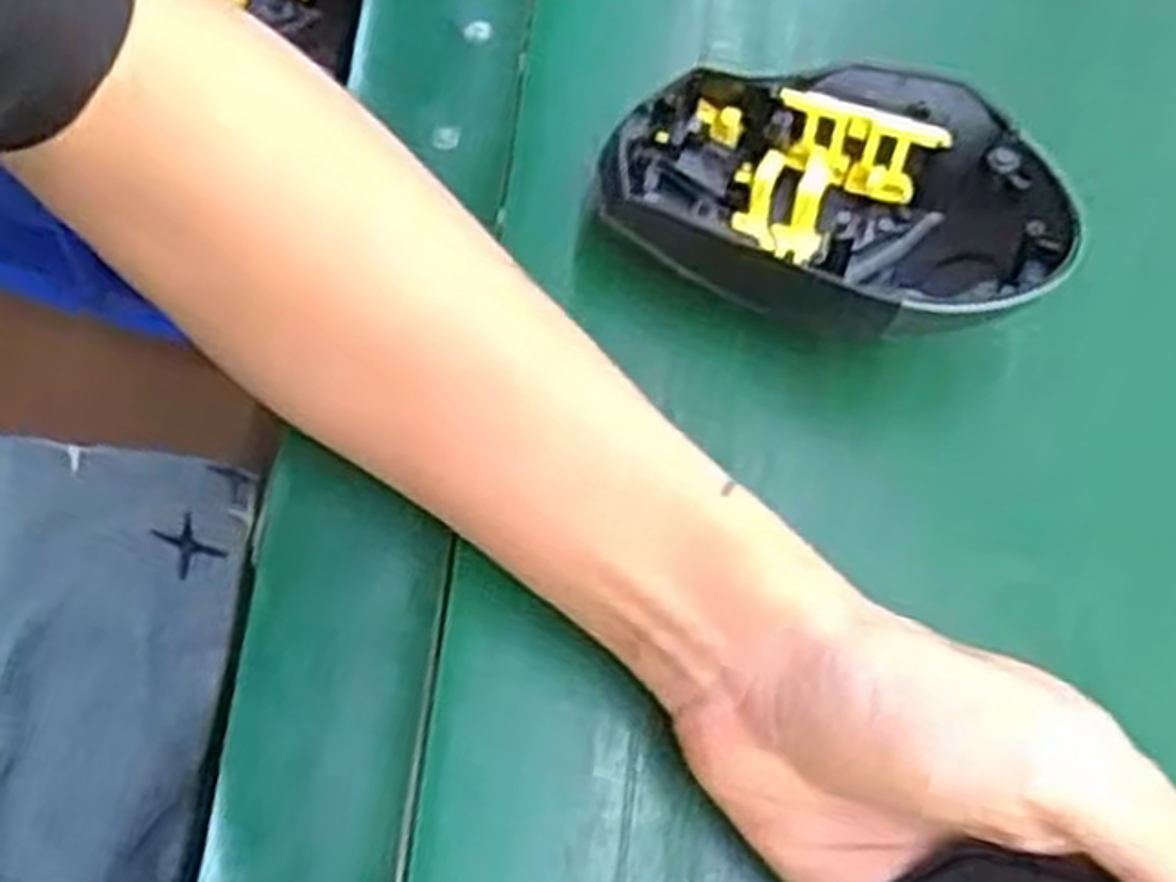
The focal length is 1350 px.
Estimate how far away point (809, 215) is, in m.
0.341
